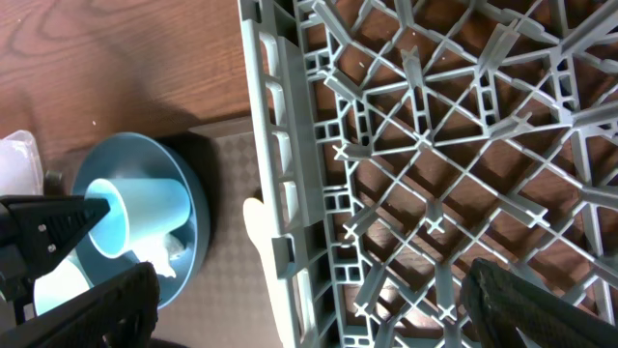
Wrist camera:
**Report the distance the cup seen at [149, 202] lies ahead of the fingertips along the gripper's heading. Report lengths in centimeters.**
19.0 cm

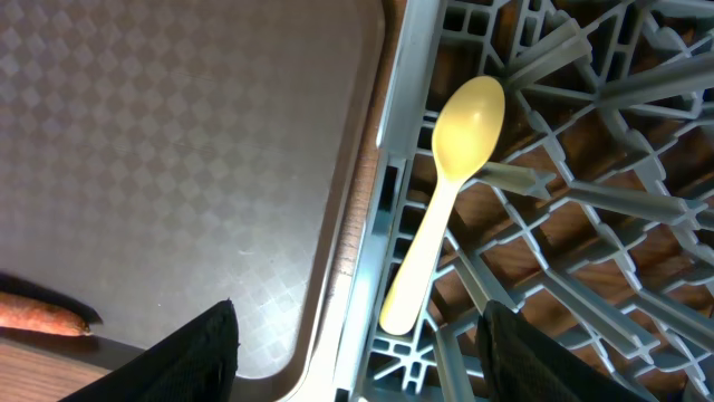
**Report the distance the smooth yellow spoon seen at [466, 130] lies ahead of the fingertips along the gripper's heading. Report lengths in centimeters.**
10.7 cm

